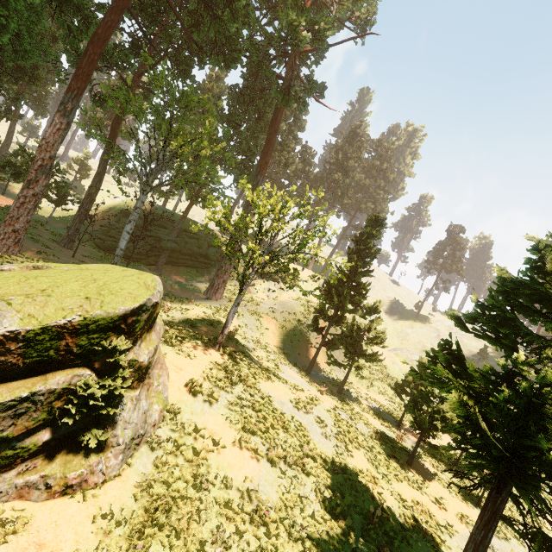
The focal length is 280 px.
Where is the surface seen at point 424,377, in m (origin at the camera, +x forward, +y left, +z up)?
(9.95, -5.37, -3.65)

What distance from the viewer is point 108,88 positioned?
19.5m

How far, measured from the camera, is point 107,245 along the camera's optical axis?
33281 millimetres

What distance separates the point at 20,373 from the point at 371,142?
7363cm

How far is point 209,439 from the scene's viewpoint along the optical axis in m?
9.72

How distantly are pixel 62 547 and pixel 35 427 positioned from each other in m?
2.44

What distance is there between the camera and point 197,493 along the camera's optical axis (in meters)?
7.97

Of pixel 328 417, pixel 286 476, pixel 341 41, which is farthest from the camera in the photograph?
pixel 341 41

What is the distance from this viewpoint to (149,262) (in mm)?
35875

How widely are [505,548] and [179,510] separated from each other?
667 inches

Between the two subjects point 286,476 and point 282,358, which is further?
point 282,358

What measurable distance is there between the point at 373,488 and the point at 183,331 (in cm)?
1239

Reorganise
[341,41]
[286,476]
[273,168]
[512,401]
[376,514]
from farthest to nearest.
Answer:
1. [273,168]
2. [341,41]
3. [376,514]
4. [286,476]
5. [512,401]

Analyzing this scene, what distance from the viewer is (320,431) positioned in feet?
46.3

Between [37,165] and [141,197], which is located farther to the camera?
[141,197]

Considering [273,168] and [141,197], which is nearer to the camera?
[141,197]

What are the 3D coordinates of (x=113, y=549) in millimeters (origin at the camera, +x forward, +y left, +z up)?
(5918, 3486, -5872)

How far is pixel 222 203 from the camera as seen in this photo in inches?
969

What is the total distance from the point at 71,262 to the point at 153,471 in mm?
18998

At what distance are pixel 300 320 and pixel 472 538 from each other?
23472 mm

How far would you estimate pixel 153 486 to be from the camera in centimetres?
765

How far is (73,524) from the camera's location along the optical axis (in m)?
6.07

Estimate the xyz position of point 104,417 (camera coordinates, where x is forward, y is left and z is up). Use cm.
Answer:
(740, 459, -380)
